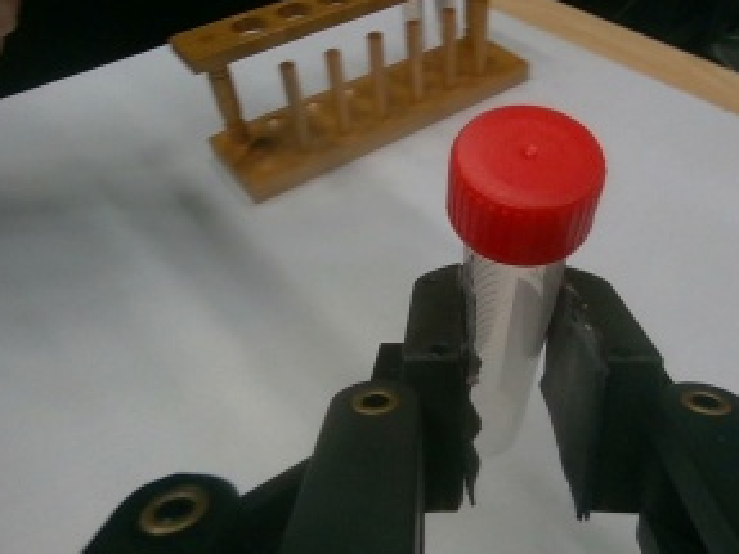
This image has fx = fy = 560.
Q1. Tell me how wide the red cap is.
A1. 1.7 centimetres

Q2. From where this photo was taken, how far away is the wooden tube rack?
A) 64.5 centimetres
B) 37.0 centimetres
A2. B) 37.0 centimetres

